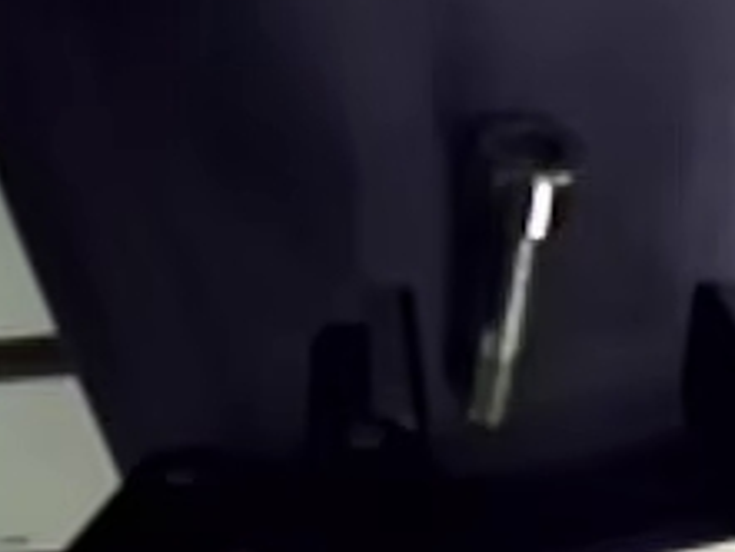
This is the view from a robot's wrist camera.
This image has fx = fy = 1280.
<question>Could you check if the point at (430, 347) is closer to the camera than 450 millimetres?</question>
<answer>yep</answer>
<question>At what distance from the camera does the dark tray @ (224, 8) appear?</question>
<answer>approx. 167 millimetres</answer>
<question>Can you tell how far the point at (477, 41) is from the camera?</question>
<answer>approx. 171 millimetres</answer>
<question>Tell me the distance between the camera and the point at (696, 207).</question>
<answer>approx. 186 millimetres</answer>
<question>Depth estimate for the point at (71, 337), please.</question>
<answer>approx. 167 millimetres</answer>
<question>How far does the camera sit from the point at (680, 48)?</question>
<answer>approx. 172 millimetres</answer>
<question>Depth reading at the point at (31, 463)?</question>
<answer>approx. 220 millimetres</answer>
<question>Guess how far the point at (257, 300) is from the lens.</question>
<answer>approx. 192 millimetres</answer>
